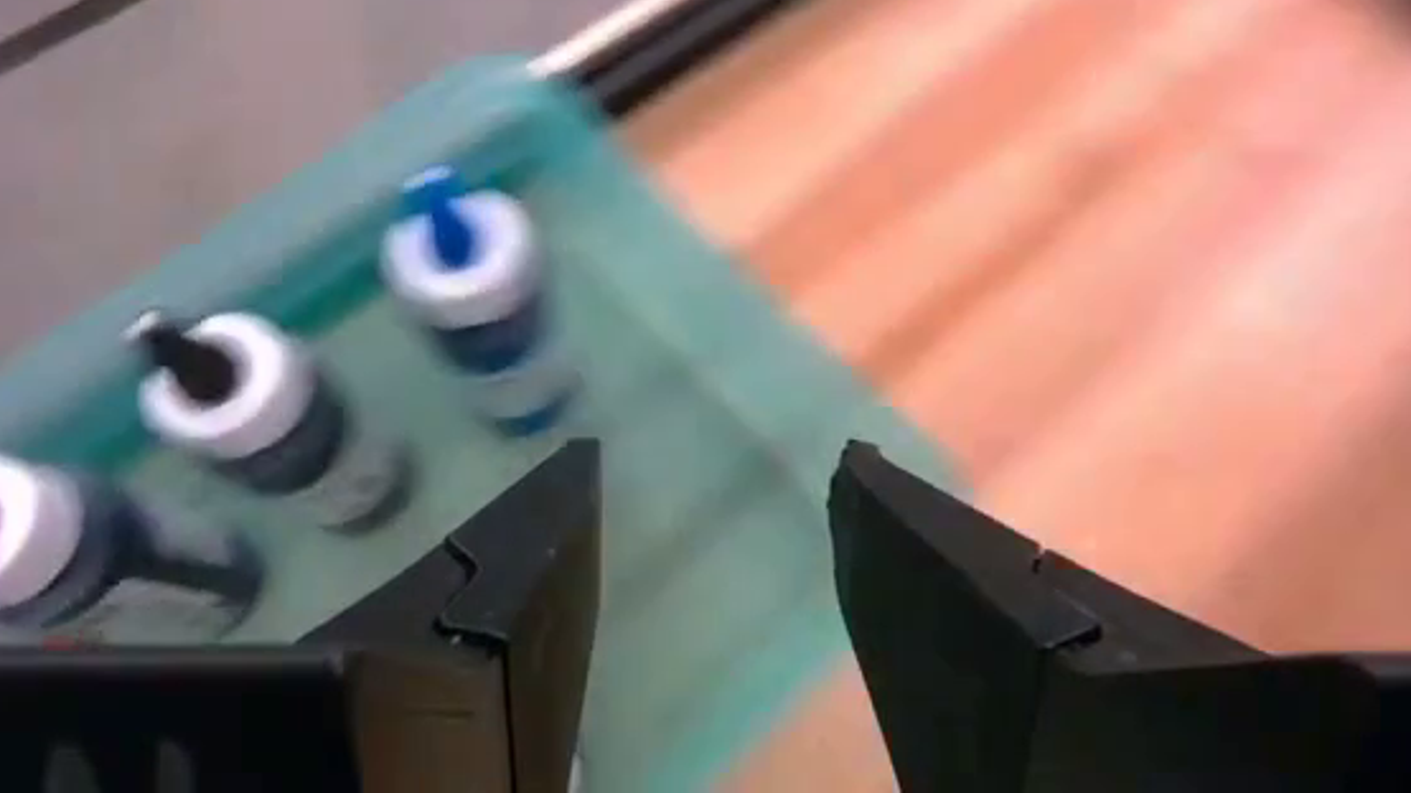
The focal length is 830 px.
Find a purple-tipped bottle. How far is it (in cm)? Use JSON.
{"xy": [29, 550], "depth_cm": 15.9}
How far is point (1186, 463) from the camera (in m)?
0.257
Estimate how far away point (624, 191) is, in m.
0.297
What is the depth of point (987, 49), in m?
0.322
